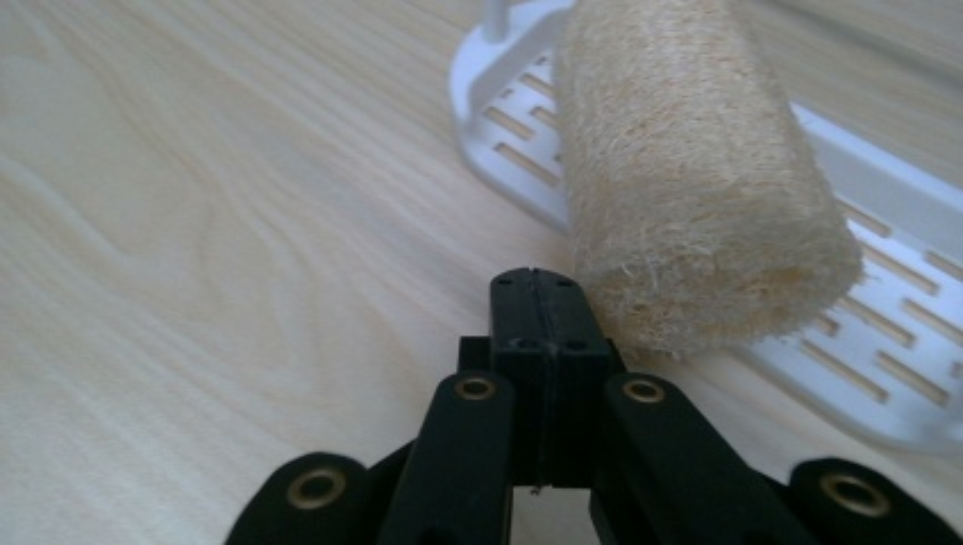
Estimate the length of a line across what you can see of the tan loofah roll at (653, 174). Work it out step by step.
Physical size ~ 4.7 cm
Edge pixels: (565, 183), (814, 159)
Size in the image = sqrt((814 - 565)**2 + (183 - 159)**2) = 250 px
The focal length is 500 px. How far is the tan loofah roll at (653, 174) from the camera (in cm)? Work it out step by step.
Distance = focal length * physical size / size in the image = 500 * 4.7 / 250 = 9.4 cm
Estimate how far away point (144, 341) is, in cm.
12.3
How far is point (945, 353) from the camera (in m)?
0.119
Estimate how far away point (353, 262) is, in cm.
13.2
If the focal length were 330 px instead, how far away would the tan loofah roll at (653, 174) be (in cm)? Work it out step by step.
Distance = focal length * physical size / size in the image = 330 * 4.7 / 250 = 6.2 cm
